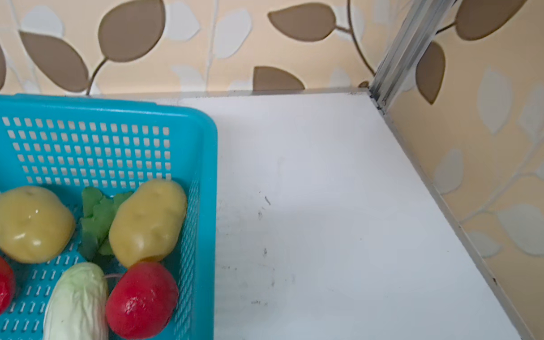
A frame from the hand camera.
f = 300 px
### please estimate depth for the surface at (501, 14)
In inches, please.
17.2 in

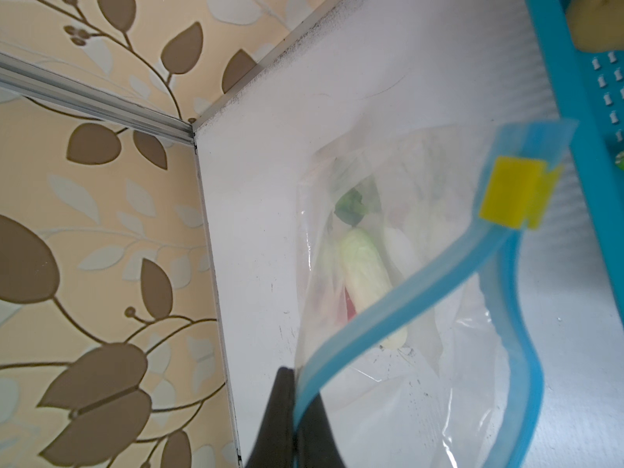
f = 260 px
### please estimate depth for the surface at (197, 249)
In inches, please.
21.3 in

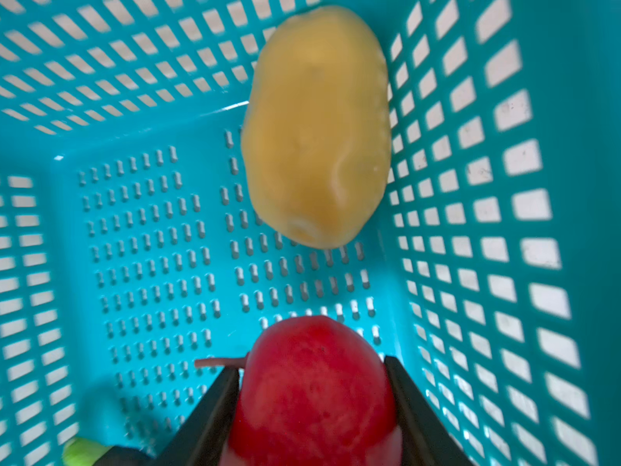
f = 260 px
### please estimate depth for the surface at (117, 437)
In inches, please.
6.5 in

